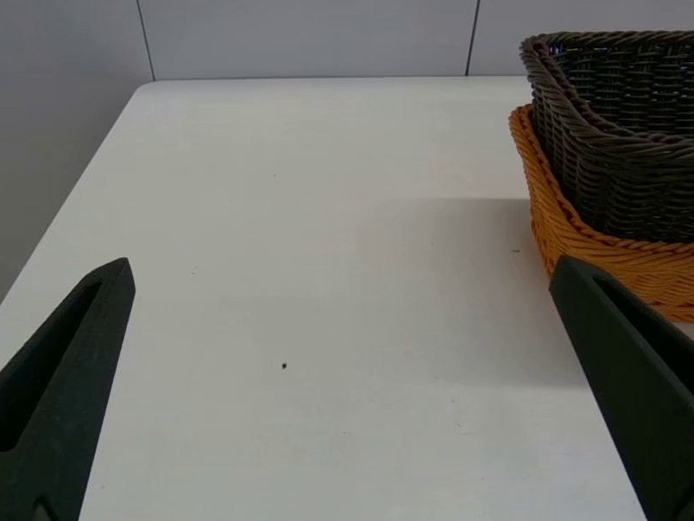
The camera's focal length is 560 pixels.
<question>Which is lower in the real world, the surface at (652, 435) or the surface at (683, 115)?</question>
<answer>The surface at (683, 115) is lower.</answer>
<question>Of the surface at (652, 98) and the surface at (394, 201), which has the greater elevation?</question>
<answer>The surface at (652, 98) is higher.</answer>
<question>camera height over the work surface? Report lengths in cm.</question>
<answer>The camera is at 28.9cm.</answer>
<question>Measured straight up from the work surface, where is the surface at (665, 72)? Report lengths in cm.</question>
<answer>It's 11.0cm up.</answer>
